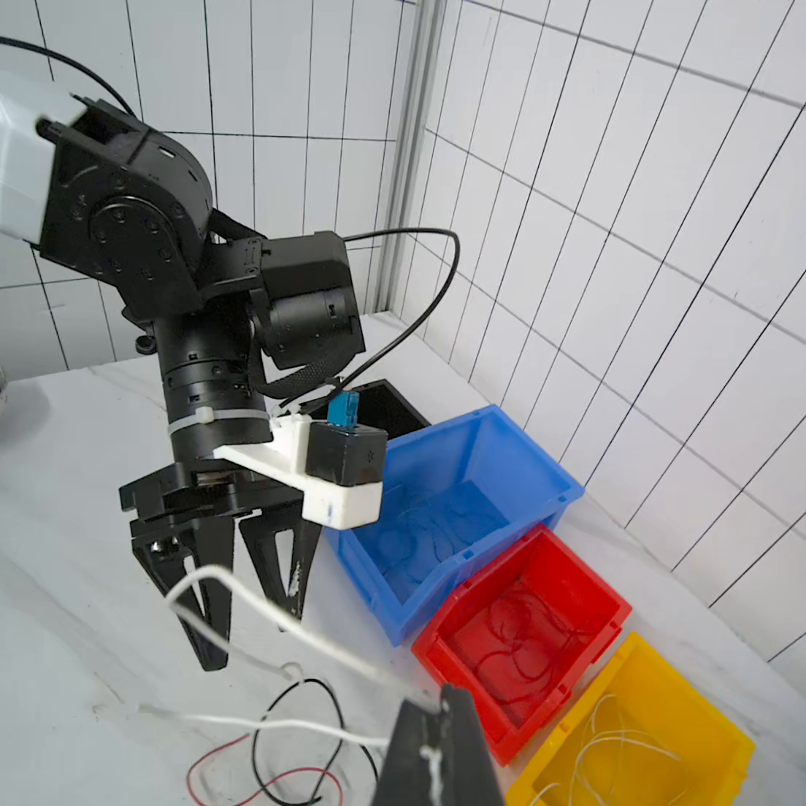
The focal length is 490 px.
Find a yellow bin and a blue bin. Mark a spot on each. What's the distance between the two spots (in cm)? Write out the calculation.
Yellow bin: pixel (657, 755), depth ≈ 45.6 cm
Blue bin: pixel (472, 485), depth ≈ 65.7 cm
Gap across the image ≈ 26.9 cm
Depth gap = 65.7 - 45.6 = 20.1 cm
Straight-line distance = √(gap across the image² + depth gap²) = √(26.9² + 20.1²) = 33.6 cm
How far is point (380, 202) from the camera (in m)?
0.870
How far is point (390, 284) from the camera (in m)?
0.971
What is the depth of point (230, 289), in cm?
25.3
